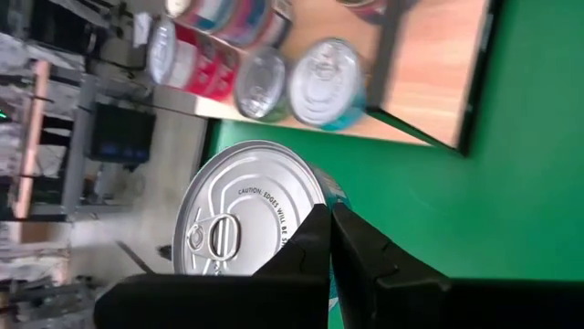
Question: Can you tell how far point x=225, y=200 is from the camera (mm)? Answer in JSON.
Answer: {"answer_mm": 141}

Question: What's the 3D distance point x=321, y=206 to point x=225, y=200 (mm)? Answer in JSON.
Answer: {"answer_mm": 57}

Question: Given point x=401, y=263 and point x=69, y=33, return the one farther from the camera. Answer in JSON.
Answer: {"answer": "point x=69, y=33"}

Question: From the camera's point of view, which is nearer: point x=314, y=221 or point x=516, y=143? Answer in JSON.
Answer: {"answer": "point x=314, y=221"}

